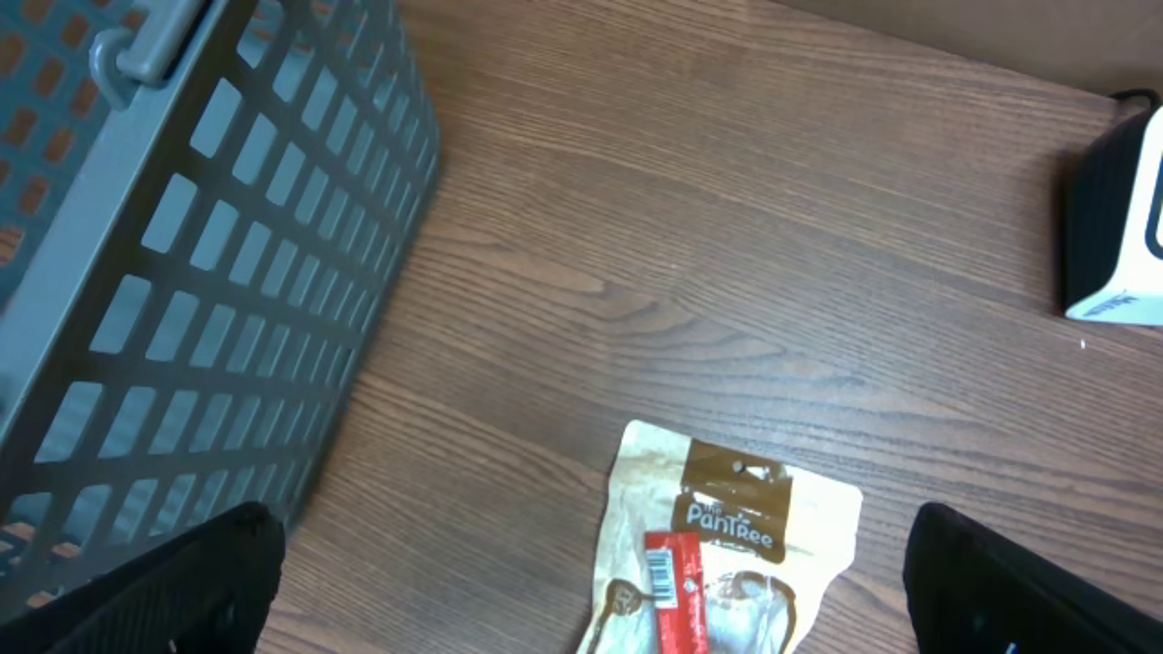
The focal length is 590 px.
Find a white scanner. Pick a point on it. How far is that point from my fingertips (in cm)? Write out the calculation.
Where the fingertips would meet: pixel (578, 537), depth ~ 9.5 cm
White scanner: pixel (1118, 226), depth ~ 33.9 cm
Ahead = object depth - fingertip depth = 33.9 - 9.5 = 24.4 cm
Right of the fingertips ~ 31.1 cm
Down from the fingertips ~ -9.3 cm
Total distance = sqrt(ahead**2 + right**2 + down**2) = sqrt(24.4**2 + 31.1**2 + (-9.3)**2) = 40.6 cm
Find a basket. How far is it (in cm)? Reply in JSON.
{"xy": [202, 238], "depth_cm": 21.2}
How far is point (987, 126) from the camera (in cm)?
42.0
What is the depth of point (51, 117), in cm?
38.0
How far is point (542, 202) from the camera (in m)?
0.43
